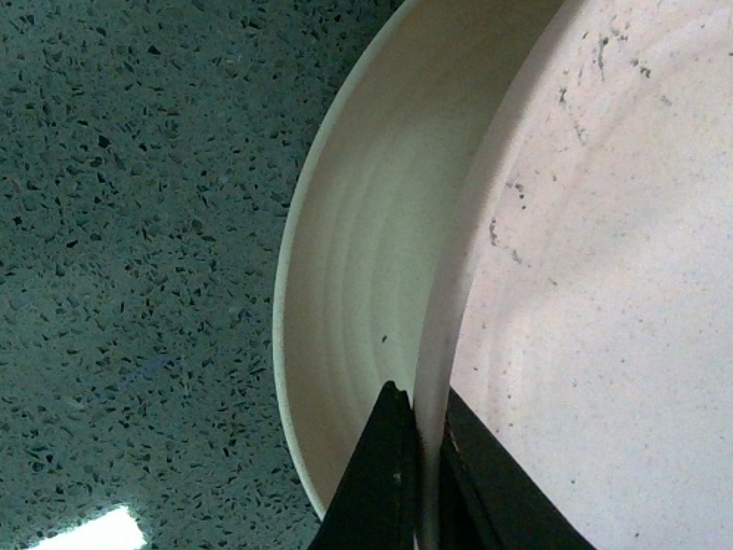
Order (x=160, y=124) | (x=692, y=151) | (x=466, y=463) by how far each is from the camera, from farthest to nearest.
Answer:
1. (x=160, y=124)
2. (x=692, y=151)
3. (x=466, y=463)

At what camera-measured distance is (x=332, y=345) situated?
154 millimetres

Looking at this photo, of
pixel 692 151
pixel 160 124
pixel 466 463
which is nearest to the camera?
pixel 466 463

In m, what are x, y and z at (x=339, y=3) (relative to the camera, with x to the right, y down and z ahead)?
(-0.007, -0.069, 0.149)

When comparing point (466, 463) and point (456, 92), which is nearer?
point (466, 463)

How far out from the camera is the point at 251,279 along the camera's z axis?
0.16 metres

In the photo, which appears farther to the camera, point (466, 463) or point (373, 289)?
point (373, 289)

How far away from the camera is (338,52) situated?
0.15 m

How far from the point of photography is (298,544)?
180 mm

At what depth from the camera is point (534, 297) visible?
116 millimetres

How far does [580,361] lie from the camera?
0.406 ft

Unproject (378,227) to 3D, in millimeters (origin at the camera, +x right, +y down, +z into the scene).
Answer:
(3, -12, 154)

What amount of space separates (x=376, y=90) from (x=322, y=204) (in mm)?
31

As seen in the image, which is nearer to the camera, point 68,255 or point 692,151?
point 692,151

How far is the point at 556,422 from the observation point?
0.416ft

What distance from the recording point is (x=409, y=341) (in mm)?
166

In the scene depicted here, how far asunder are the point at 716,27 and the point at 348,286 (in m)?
0.10

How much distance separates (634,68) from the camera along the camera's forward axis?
110mm

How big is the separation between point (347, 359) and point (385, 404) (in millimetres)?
64

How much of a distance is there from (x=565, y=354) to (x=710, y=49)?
0.07 m

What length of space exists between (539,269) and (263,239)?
0.243 feet

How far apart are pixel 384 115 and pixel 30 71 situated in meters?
0.08

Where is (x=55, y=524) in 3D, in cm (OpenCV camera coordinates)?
(-8.5, 6.8, 15.8)
